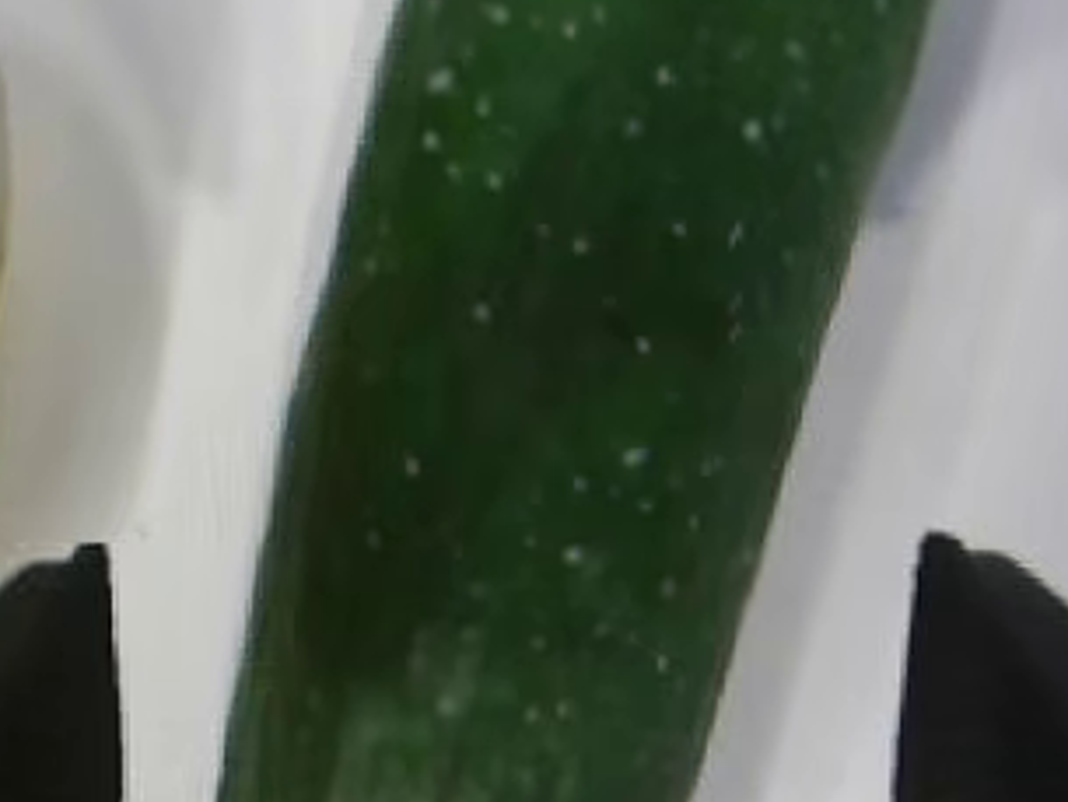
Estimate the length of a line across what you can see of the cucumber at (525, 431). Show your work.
True size ~ 4.1 cm
Edge pixels: (302, 365), (772, 504)
Size in the image = sqrt((772 - 302)**2 + (504 - 365)**2) = 490 px
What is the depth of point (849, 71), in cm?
13.3
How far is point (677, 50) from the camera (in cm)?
12.7
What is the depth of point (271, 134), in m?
0.172
